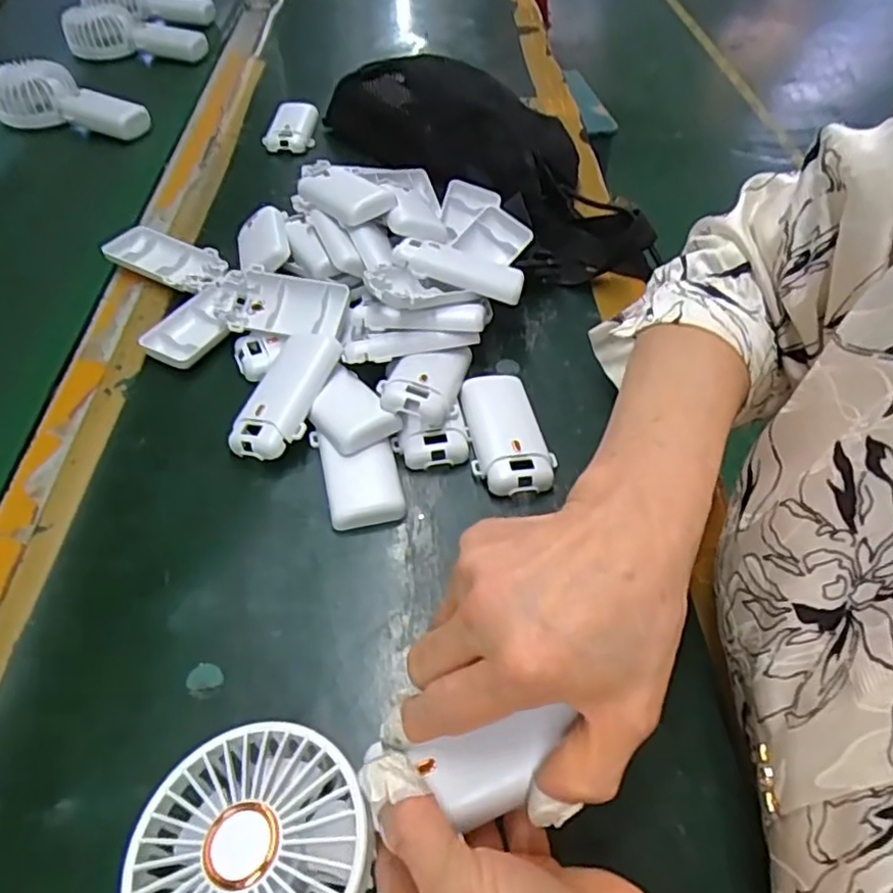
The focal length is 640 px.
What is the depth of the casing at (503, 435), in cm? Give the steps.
Opposite edges: (491, 375), (511, 496)
True span ~ 7.8 cm
Span in the image = sqrt((511 - 491)**2 + (496 - 375)**2) = 123 px
Distance from the camera = focal length * true span / span in the image = 640 * 7.8 / 123 = 40.6 cm
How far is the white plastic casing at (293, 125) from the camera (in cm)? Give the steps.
Opposite edges: (261, 141), (314, 141)
True span ~ 5.7 cm
Span in the image = 314 - 261 = 53 px
Distance from the camera = focal length * true span / span in the image = 640 * 5.7 / 53 = 68.8 cm
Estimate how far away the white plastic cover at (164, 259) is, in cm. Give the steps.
Opposite edges: (108, 242), (221, 279)
True span ~ 9.5 cm
Span in the image = sqrt((221 - 108)**2 + (279 - 242)**2) = 119 px
Distance from the camera = focal length * true span / span in the image = 640 * 9.5 / 119 = 51.1 cm
